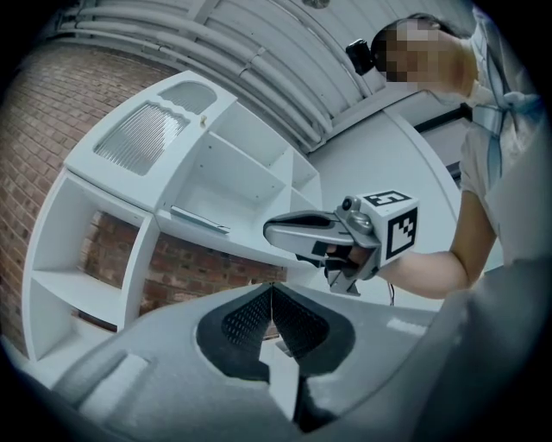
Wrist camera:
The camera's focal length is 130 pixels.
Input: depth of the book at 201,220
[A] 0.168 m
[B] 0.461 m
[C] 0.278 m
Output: C
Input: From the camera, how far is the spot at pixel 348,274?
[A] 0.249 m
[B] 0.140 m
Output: B
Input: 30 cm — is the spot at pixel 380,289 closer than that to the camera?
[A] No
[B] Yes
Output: A
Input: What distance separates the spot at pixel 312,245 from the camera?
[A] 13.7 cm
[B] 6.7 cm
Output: A
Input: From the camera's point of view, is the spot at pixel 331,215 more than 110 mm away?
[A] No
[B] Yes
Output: B
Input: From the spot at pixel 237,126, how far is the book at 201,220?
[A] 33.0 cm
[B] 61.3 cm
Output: B
